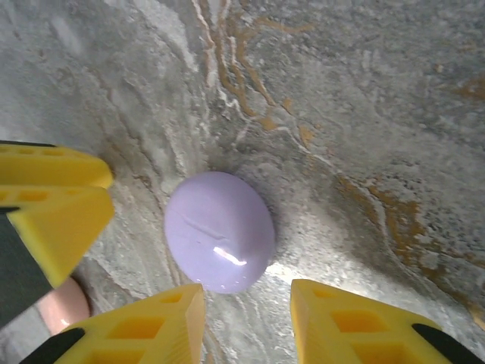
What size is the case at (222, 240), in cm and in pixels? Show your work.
Actual size: about 4.7 cm
Opposite edges: (200, 173), (240, 291)
Apparent size = sqrt((240 - 200)^2 + (291 - 173)^2) = 125 px
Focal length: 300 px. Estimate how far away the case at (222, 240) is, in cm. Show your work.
Distance from the camera = focal length * actual size / apparent size = 300 * 4.7 / 125 = 11.3 cm
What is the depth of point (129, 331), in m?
0.071
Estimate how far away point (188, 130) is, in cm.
13.2
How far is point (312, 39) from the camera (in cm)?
9.4
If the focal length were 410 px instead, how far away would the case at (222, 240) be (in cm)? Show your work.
Distance from the camera = focal length * actual size / apparent size = 410 * 4.7 / 125 = 15.4 cm
